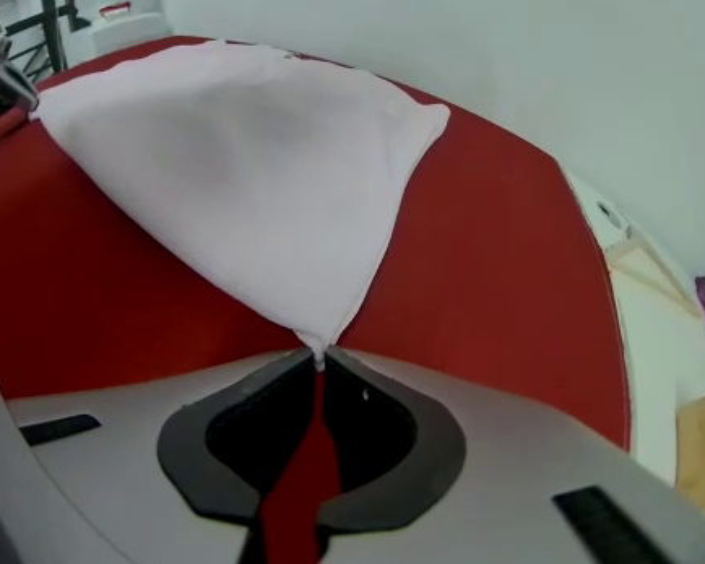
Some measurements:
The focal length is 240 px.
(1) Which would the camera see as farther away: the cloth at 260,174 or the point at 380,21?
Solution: the point at 380,21
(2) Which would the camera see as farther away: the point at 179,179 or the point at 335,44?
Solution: the point at 335,44
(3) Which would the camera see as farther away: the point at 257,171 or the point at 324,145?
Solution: the point at 324,145
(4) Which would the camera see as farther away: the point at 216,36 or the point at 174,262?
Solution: the point at 216,36
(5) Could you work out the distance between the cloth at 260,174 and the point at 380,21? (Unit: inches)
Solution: approximately 20.0 inches
